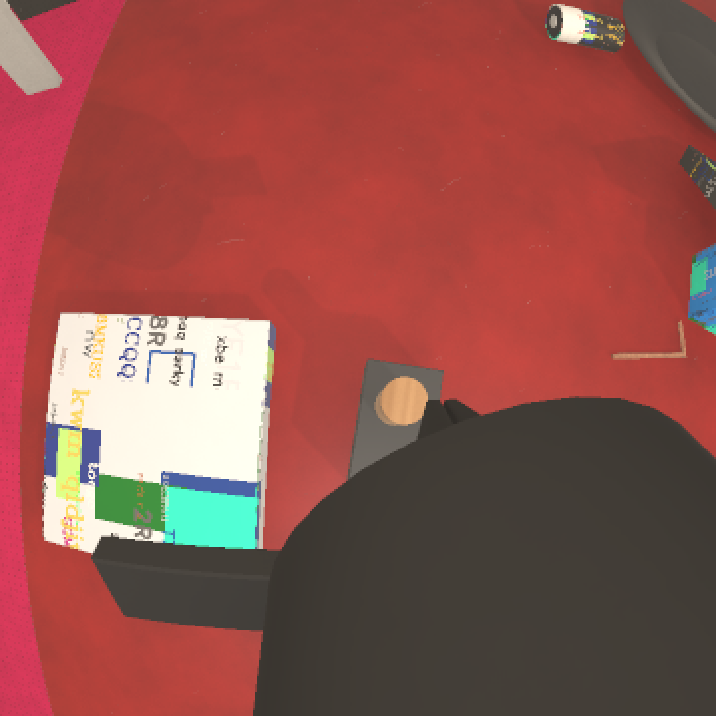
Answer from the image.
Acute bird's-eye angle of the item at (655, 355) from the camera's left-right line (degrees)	1
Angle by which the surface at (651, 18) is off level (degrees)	21
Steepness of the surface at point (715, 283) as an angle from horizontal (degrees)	90
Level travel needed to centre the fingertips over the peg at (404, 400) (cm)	0.6
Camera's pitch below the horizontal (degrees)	81
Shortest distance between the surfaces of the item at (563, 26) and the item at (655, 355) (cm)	23.8
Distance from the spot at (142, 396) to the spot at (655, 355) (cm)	30.2
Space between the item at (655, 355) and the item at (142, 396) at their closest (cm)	19.9
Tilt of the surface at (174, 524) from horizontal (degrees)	0
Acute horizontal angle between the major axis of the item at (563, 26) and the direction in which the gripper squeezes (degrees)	2
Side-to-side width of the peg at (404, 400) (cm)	1.8
